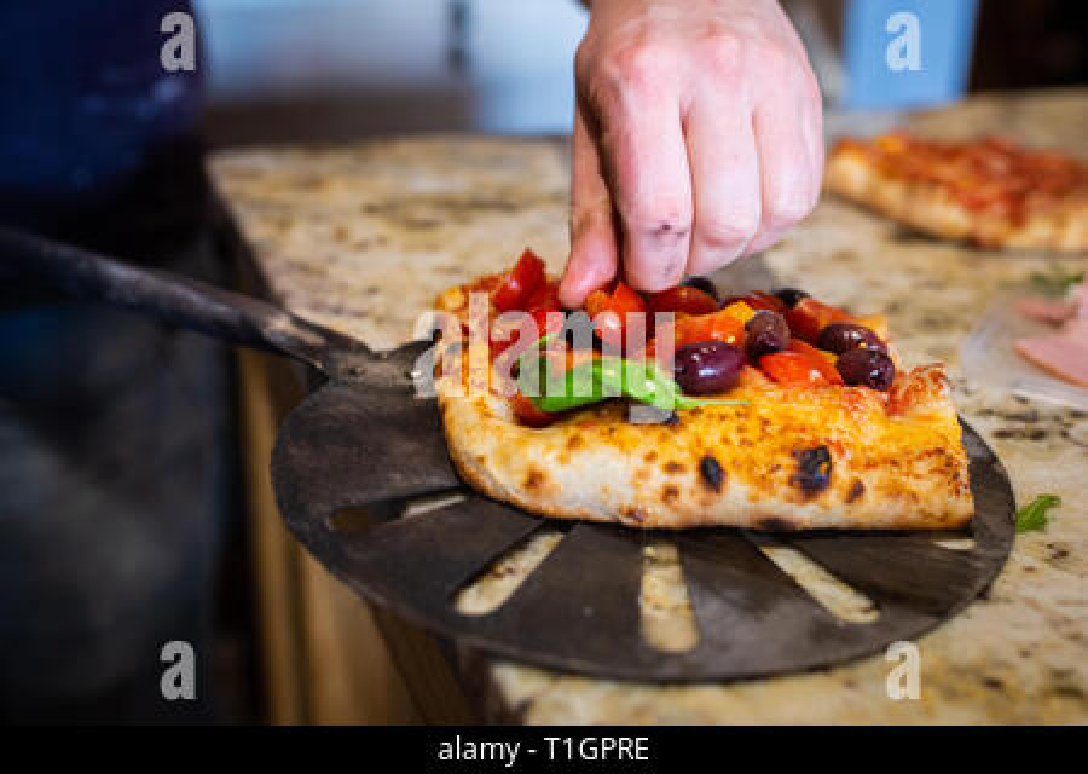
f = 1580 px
> Not the pixel distance, the real one: how far is point (714, 586) from the green herb leaf at (615, 385)?
The actual distance between point (714, 586) and the green herb leaf at (615, 385) is close to 7.5 centimetres.
> How far is the black olive at (849, 337) located from the perforated metal peel at (608, 562)?
A string stretched from the black olive at (849, 337) to the perforated metal peel at (608, 562) would measure 13.7 centimetres.
> Can you tell if the green herb leaf at (615, 385) is more than 31 centimetres away from the camera?
Yes.
